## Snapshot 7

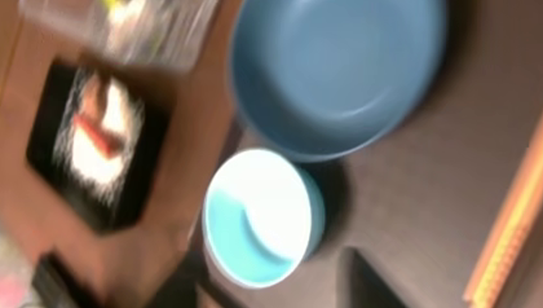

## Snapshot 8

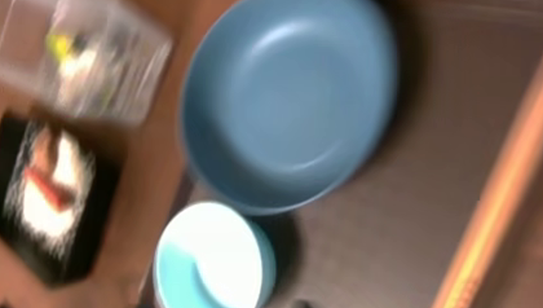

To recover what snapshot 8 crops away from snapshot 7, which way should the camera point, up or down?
Down

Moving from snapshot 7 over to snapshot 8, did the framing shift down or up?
Up

